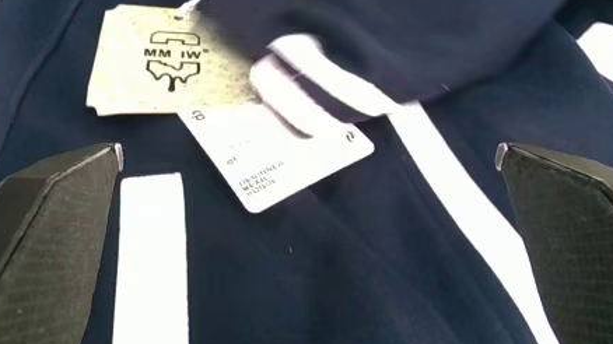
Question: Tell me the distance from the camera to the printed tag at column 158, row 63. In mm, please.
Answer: About 240 millimeters

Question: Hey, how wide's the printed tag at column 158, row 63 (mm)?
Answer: About 62 millimeters

